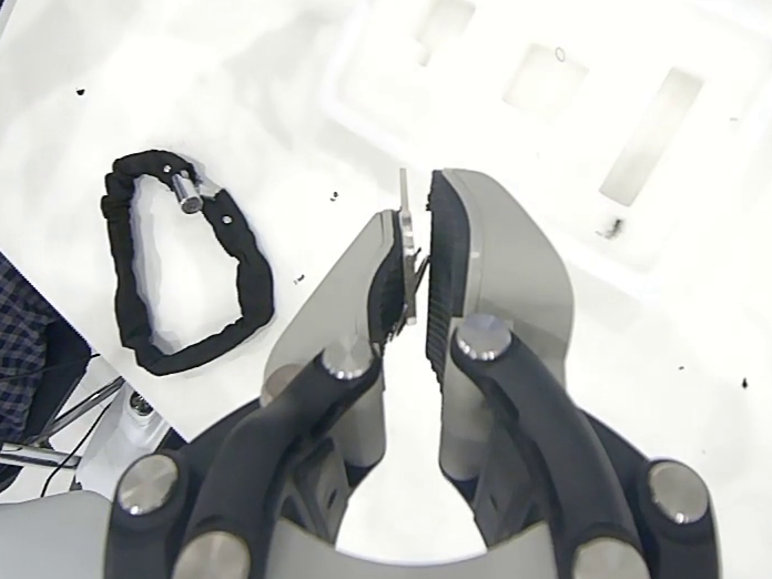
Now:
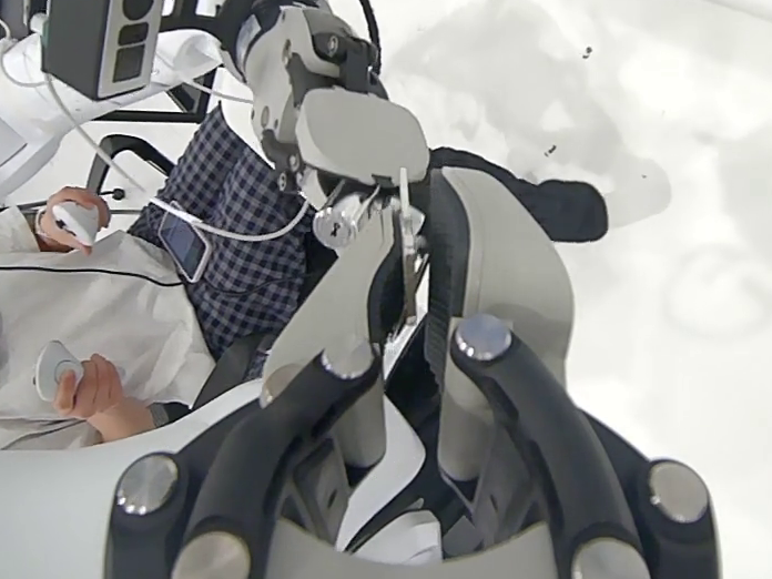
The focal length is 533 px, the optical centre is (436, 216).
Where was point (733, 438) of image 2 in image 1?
[442, 541]
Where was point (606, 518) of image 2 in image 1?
on the gripper
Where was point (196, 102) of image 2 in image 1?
out of view
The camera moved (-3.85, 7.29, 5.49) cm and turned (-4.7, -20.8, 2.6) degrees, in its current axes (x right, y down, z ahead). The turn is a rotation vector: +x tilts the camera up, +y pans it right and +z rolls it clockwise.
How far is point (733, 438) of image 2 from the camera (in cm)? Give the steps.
Match in image 1: (442, 541)
Lens distortion: too large to triangulate
Depth ≈ 37.8 cm
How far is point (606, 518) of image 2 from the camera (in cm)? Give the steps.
Match in image 1: it moves with the camera, so can't triangulate
Depth ≈ 6.3 cm
